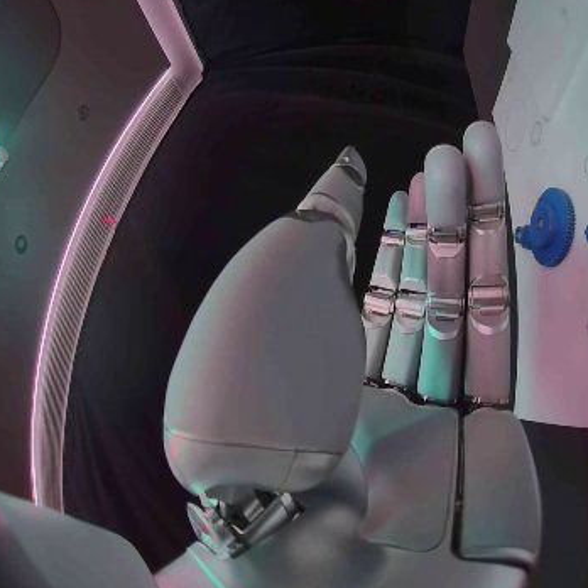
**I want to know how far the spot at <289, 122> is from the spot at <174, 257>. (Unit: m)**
That's roughly 0.667 m.

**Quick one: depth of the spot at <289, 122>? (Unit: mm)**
Close to 878 mm.

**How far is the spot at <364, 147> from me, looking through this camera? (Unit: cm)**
I'd estimate 71.9 cm.

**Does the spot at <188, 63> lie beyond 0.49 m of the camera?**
Yes.

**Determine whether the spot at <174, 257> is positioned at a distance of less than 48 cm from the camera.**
No.

